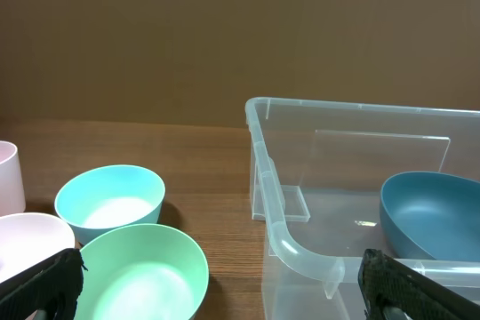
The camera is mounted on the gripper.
Q: What's the remaining forward stroke to the small pale pink bowl at (5, 244)?
A. 24 centimetres
B. 15 centimetres
A: B
Q: Along the gripper's pointing direction, would the pink cup at (0, 181) lie beyond a 30 centimetres advance?
A. No
B. Yes
A: A
Q: Relative to my fingertips, how far to the side is the pink cup at (0, 181)?
A. 24 centimetres to the right
B. 24 centimetres to the left
A: B
Q: Which way is the small pale pink bowl at (5, 244), left or right of the gripper jaws?
A. right
B. left
A: B
Q: How distant is the container at (332, 147) from the gripper fingertips?
A. 71 centimetres
B. 34 centimetres
C. 16 centimetres
A: B
